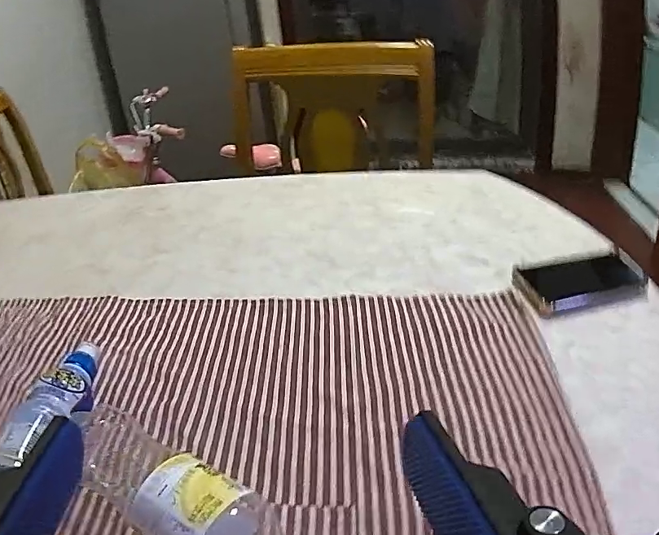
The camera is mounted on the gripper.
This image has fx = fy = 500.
Say how much deeper pixel (69, 46) sits than the yellow-capped bottle located at (195, 512). Tell me briefly.
Roughly 4.2 feet.
For this photo, is pixel (211, 85) or pixel (604, 95) closer to the camera? Tell me briefly.
Pixel (211, 85) sits closer.
Pixel (573, 66) is how far from the camera? Tell me briefly.
Estimated at 7.8 feet.
